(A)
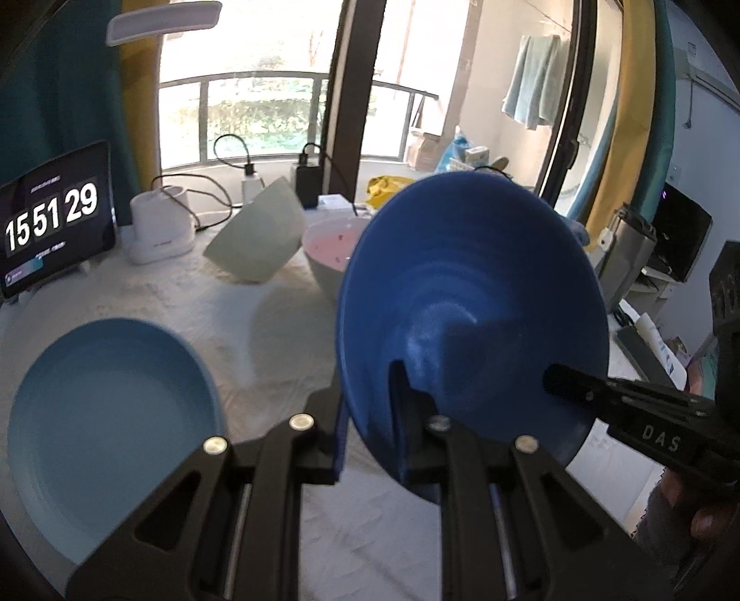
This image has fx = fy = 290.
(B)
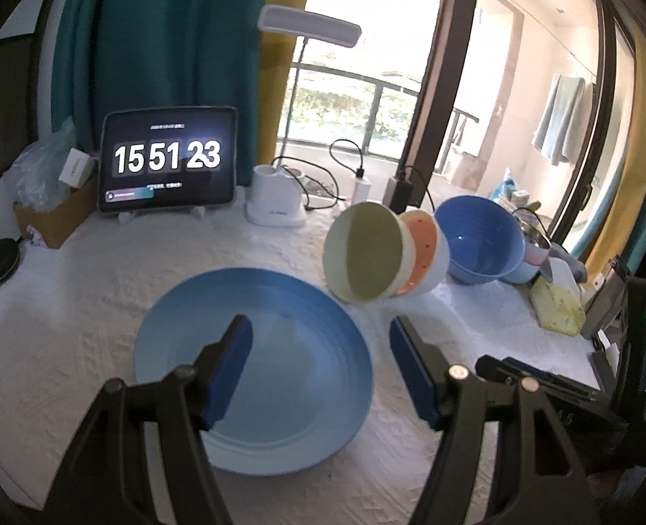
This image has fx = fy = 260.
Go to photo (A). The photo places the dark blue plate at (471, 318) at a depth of 18.1 centimeters.
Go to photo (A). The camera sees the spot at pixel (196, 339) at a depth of 21.9 centimeters.
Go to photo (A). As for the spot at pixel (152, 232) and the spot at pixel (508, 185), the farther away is the spot at pixel (152, 232).
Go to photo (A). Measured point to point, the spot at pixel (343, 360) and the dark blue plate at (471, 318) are 11.8 centimeters apart.
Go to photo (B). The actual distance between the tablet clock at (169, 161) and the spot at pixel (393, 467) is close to 49.0 centimeters.
